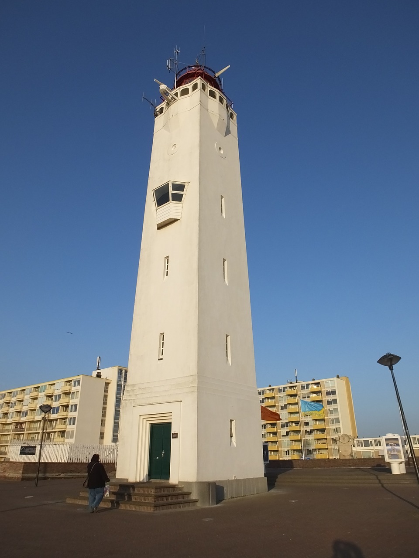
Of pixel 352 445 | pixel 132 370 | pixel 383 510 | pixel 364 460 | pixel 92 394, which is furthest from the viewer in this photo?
pixel 92 394

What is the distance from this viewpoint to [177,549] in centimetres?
805

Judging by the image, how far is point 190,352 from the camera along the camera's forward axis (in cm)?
1747

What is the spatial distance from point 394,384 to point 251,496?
801 cm

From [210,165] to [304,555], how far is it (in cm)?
1950

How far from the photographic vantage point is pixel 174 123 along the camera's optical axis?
24766 mm

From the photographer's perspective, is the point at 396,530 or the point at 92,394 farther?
the point at 92,394

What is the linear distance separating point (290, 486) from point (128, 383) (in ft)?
34.7

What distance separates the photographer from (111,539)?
892cm

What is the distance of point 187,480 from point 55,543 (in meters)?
7.82

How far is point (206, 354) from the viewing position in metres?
17.8

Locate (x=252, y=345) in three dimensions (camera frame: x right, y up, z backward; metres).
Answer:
(2.31, -3.61, -21.38)

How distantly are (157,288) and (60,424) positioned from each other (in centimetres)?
6972

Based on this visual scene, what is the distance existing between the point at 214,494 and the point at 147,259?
1219cm

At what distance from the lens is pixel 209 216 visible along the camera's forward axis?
69.3 ft

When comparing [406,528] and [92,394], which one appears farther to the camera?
[92,394]

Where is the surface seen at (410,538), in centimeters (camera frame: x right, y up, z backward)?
(448, -578, -878)

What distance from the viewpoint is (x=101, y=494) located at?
12.8 meters

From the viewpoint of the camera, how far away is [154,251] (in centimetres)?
2181

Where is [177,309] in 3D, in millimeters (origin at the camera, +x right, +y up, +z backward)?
(-1545, -1482, -19000)

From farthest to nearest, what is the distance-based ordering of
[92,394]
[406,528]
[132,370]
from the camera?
[92,394] > [132,370] > [406,528]

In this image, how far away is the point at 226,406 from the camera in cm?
1816

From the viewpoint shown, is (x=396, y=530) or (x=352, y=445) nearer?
(x=396, y=530)
